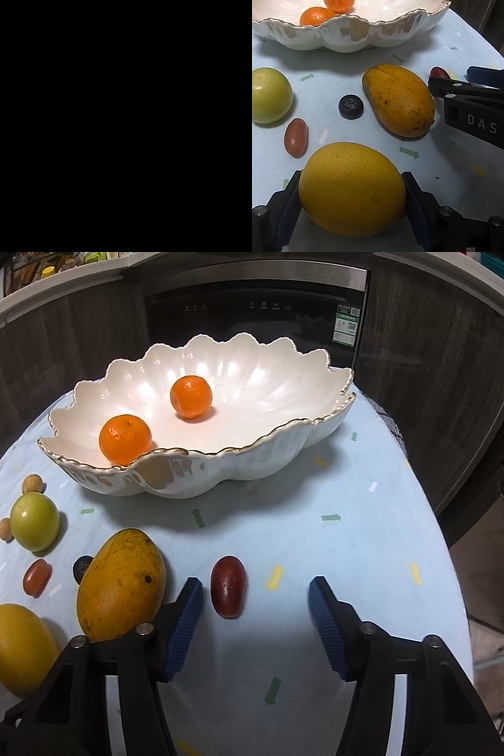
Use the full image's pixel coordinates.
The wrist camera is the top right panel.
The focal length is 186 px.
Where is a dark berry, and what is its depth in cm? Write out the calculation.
Pixel: (351, 106)
Edges: (338, 107), (363, 107)
Apparent size = 363 - 338 = 25 px
Actual size ≈ 2.1 cm
Depth = focal length × actual size / apparent size = 186 × 2.1 / 25 = 15.6 cm
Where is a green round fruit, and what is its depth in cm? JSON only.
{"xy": [265, 94], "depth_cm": 12.8}
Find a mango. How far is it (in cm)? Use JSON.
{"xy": [399, 100], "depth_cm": 12.6}
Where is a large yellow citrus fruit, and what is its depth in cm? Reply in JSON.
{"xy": [352, 190], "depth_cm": 7.9}
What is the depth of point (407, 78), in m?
0.135
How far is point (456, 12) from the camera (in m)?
0.451
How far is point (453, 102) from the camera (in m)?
0.097
